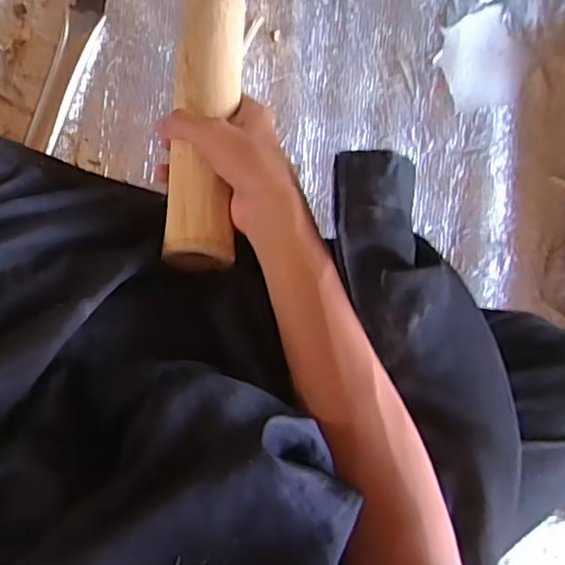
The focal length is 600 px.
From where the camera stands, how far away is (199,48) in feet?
1.62

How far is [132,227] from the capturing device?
475mm

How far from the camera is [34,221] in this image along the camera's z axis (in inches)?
17.43

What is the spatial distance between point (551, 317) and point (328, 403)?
1.119 feet

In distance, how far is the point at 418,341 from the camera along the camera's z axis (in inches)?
17.10

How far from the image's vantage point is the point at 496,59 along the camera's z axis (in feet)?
2.18

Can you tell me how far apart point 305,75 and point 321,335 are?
32.5 centimetres

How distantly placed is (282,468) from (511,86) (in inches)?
19.62

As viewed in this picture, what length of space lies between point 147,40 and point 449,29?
31.0 centimetres

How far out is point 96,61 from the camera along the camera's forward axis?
574 millimetres

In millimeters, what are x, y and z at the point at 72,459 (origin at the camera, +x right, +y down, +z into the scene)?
(-136, 112, 365)

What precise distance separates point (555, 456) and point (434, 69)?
1.289 ft

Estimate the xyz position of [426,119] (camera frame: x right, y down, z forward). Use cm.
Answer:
(14.0, -16.9, 64.6)

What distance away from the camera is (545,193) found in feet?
2.20

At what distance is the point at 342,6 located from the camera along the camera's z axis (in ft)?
2.10

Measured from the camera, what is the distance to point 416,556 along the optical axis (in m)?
0.38

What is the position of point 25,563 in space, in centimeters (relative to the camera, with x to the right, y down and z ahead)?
(-15.5, 16.7, 33.8)
